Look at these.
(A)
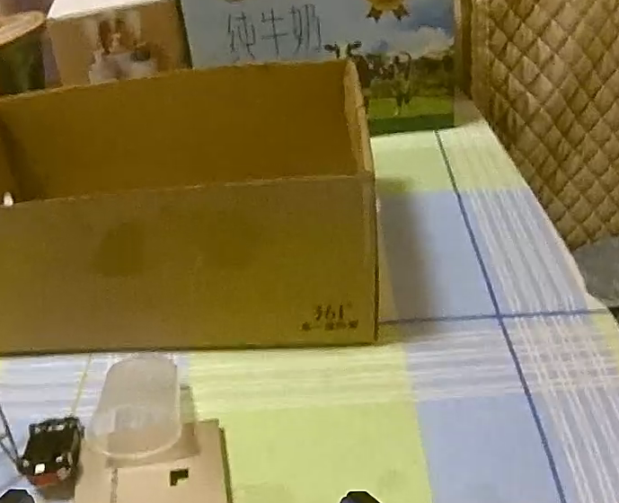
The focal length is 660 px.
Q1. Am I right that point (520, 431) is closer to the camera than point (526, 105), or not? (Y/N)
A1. Y

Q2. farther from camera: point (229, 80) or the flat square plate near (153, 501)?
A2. Point (229, 80)

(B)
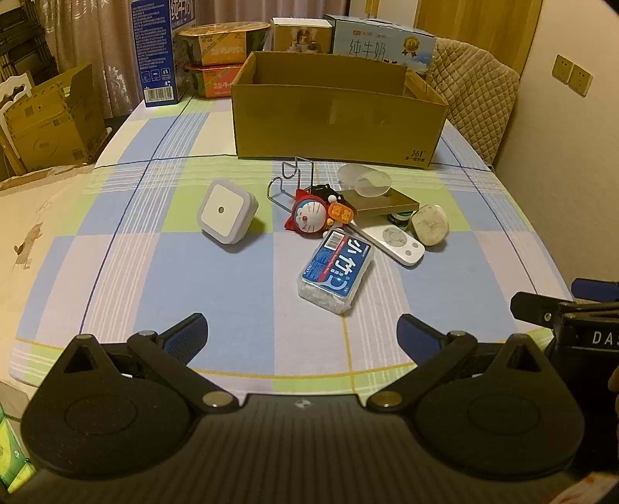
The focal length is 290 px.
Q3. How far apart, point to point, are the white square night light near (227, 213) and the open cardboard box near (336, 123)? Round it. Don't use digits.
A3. Twenty-two centimetres

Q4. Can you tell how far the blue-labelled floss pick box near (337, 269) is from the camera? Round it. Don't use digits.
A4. Twenty-eight centimetres

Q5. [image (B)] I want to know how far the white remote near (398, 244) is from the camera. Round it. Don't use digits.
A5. Thirty-three centimetres

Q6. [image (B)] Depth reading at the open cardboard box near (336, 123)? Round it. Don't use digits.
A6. Forty centimetres

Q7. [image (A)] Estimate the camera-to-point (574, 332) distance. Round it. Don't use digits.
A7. Forty-five centimetres

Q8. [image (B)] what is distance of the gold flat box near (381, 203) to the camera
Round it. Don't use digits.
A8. Thirty-four centimetres

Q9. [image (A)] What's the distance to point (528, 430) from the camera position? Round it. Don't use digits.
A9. Thirty-eight centimetres

